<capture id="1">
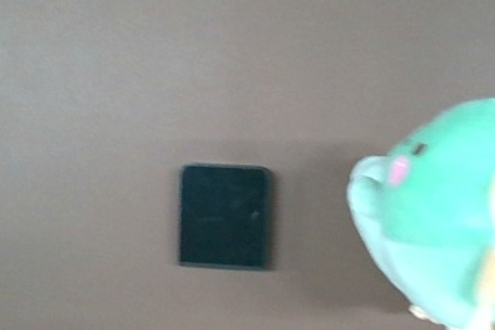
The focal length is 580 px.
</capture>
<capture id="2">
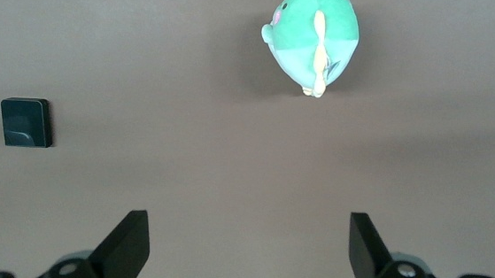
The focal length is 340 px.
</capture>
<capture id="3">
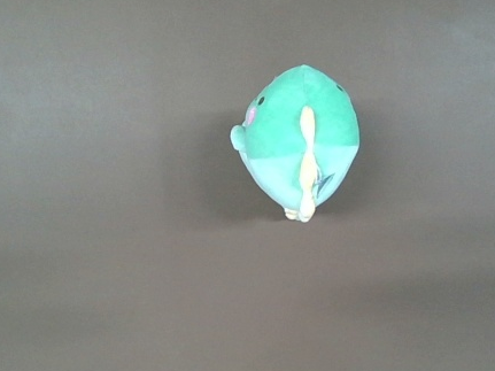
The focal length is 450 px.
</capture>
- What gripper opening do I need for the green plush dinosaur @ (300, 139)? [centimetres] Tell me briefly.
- 10.7 cm, roughly.
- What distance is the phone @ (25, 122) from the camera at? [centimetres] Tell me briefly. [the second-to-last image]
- About 58.3 cm from the camera.
